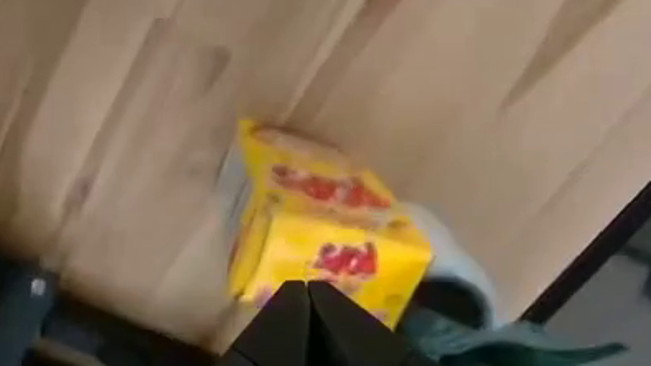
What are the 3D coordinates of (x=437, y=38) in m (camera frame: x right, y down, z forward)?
(0.059, -0.078, 0.303)

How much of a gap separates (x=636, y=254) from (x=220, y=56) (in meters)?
0.322

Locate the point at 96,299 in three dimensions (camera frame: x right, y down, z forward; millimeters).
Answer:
(-146, 74, 322)

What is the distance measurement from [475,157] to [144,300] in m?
0.226

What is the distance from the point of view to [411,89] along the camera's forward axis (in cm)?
31.1

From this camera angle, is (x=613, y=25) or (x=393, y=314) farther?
(x=613, y=25)

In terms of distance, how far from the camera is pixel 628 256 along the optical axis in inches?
15.74

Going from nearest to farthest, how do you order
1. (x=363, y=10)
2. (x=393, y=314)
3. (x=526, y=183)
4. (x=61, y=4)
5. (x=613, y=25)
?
(x=393, y=314)
(x=61, y=4)
(x=363, y=10)
(x=613, y=25)
(x=526, y=183)

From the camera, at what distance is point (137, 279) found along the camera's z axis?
0.323 meters

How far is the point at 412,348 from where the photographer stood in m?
0.075

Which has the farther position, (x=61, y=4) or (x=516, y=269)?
(x=516, y=269)

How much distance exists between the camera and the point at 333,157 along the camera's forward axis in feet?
0.949

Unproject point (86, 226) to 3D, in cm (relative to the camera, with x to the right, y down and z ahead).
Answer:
(-14.1, 2.6, 30.1)

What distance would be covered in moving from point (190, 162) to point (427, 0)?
154 millimetres

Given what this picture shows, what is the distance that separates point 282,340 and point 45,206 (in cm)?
26.5

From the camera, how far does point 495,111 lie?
329 mm

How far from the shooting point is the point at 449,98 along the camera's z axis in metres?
0.319

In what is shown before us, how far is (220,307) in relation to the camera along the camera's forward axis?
344 mm

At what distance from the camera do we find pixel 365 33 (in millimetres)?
292

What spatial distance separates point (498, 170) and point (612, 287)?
0.146 meters

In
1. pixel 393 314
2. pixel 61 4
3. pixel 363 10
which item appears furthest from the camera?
pixel 363 10

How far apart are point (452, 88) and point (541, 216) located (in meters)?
0.116
